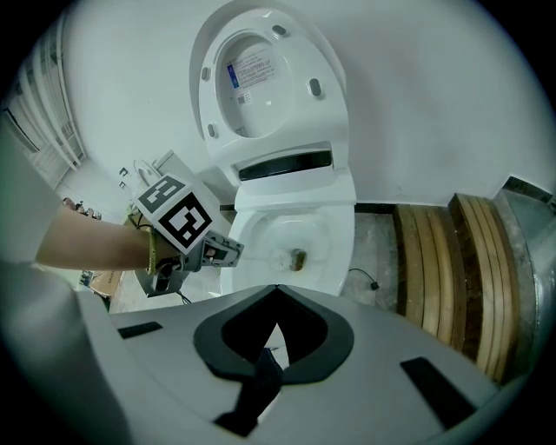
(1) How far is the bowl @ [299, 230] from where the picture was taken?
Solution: 20.8 inches
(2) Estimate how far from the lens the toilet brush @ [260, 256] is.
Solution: 19.9 inches
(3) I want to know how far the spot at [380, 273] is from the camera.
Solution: 20.3 inches
